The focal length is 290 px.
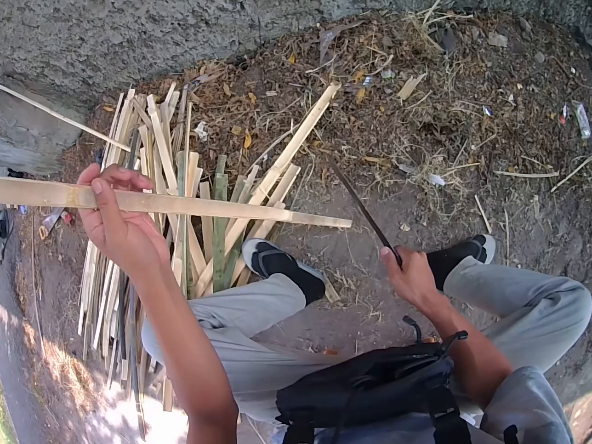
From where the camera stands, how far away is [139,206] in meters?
0.291

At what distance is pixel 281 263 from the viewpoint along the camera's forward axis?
765mm

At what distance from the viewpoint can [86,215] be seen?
0.784 ft

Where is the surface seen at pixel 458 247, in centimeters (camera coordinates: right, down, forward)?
(43.9, 7.5, 67.1)

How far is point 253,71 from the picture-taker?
2.901ft

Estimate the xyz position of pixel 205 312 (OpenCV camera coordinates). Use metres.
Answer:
(-0.169, 0.176, 0.504)

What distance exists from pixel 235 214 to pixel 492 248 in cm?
68.3

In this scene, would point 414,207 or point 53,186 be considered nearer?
point 53,186

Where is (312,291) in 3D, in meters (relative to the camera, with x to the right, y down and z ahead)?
(0.045, 0.178, 0.718)

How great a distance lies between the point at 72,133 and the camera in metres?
1.003

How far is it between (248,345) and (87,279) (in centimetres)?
102.4

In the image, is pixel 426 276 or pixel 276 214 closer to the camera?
pixel 426 276

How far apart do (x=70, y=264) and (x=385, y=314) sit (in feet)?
4.854

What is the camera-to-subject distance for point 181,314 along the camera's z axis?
0.314 meters

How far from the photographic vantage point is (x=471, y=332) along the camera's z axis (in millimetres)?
380

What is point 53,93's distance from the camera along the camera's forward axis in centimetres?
85.1

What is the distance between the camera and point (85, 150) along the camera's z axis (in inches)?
40.80

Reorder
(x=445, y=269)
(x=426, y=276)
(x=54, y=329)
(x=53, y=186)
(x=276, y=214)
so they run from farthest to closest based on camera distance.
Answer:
(x=54, y=329), (x=445, y=269), (x=276, y=214), (x=426, y=276), (x=53, y=186)

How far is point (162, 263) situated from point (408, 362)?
31.0 cm

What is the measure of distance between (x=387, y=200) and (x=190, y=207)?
57.9 centimetres

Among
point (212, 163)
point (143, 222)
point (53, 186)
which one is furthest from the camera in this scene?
point (212, 163)

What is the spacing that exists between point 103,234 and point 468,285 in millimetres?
656

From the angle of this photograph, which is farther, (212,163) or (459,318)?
(212,163)
